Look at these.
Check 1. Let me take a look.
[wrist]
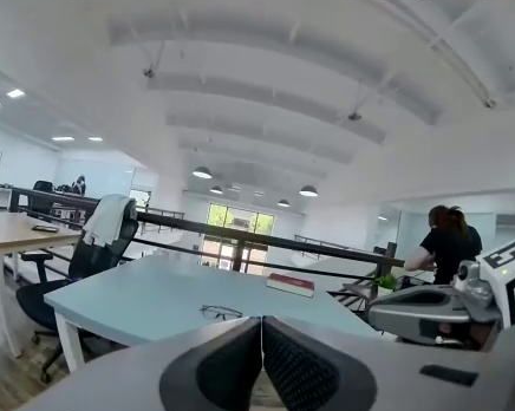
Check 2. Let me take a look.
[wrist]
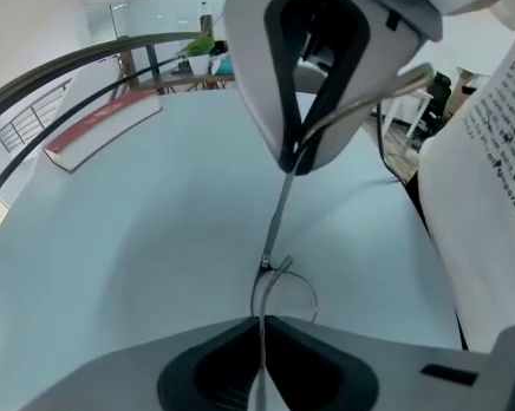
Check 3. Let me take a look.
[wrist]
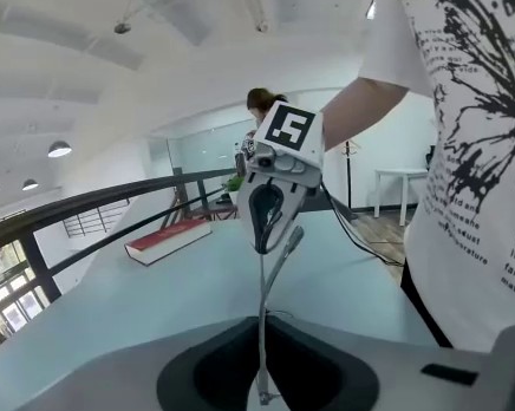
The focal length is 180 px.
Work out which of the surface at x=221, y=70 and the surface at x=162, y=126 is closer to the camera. The surface at x=221, y=70.
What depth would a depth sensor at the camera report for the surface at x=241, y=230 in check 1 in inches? Approximately 55.4 inches.
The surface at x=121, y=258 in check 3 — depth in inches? Approximately 21.0 inches.
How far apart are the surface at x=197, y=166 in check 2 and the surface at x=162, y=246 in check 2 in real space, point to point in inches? Approximately 5.0 inches.
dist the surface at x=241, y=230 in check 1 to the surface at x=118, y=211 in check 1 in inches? Approximately 37.9 inches.
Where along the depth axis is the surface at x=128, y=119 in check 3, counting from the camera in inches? Approximately 142.4 inches.
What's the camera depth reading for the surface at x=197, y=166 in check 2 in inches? Approximately 9.8 inches.
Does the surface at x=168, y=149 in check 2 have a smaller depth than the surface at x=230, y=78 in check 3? Yes.
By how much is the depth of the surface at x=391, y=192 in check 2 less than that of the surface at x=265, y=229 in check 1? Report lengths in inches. 241.4 inches.
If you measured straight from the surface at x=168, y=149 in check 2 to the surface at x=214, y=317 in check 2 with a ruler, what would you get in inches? Approximately 10.7 inches.
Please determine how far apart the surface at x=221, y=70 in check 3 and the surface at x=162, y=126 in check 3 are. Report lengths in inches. Approximately 70.3 inches.
